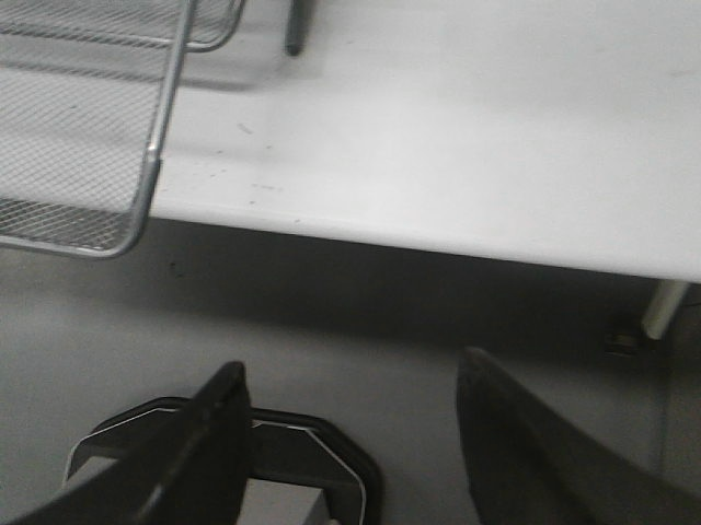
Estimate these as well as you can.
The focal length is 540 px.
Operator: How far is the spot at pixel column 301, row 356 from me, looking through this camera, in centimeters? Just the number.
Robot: 102.2
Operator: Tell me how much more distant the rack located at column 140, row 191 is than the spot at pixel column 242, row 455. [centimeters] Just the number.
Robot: 13.5
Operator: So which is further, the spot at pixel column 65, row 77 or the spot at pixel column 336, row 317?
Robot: spot at pixel column 336, row 317
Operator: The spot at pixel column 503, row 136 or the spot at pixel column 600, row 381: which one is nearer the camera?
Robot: spot at pixel column 503, row 136
